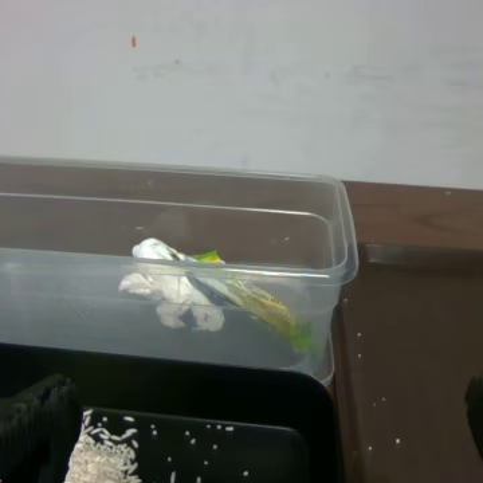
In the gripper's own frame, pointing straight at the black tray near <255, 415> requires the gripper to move down.
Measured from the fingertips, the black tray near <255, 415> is 19.3 cm away.
